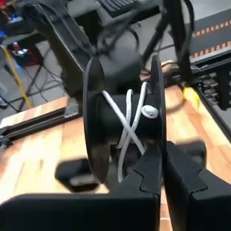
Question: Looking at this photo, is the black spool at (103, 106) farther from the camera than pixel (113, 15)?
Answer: No.

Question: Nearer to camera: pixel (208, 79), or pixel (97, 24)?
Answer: Pixel (208, 79).

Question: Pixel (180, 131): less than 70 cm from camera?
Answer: Yes.

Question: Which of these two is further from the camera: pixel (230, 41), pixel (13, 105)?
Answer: Pixel (13, 105).

